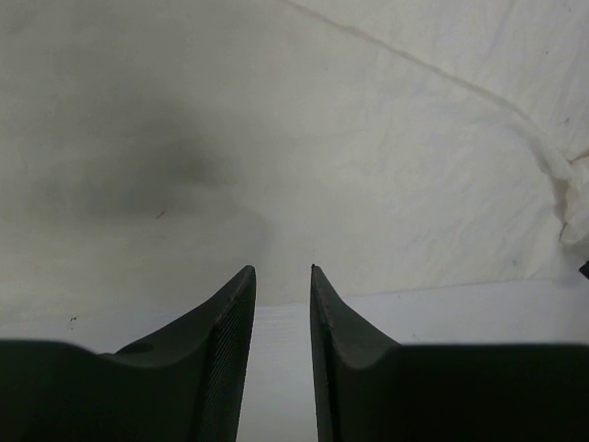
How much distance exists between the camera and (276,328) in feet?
0.732

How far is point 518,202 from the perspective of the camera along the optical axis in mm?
296

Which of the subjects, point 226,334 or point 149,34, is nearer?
point 226,334

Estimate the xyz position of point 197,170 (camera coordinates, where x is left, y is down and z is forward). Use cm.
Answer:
(3.8, -2.0, 15.8)

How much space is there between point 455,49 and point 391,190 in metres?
0.077

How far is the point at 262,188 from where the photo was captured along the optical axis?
0.177m

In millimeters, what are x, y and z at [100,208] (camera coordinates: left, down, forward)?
(71, -4, 146)

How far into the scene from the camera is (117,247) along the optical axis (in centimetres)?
15.6

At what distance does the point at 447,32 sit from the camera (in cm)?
19.2

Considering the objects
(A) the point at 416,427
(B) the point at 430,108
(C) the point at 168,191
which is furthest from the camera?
(B) the point at 430,108

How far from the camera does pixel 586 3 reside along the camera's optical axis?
0.237m

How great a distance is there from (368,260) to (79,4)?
7.12 inches

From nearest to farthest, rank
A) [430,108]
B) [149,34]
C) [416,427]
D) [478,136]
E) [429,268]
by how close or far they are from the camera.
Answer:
[416,427], [149,34], [430,108], [478,136], [429,268]

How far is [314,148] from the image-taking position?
182mm

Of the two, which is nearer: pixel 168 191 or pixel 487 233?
pixel 168 191

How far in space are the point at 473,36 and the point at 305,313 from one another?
0.563 feet

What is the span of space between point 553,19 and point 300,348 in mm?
243

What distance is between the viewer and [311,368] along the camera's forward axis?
0.843ft

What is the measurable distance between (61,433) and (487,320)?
15.43 inches

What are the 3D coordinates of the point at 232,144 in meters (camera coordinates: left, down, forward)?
(0.025, -0.031, 0.161)

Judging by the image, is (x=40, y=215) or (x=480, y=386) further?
(x=40, y=215)

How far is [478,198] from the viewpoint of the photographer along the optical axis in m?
0.267

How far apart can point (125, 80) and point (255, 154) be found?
0.056 metres
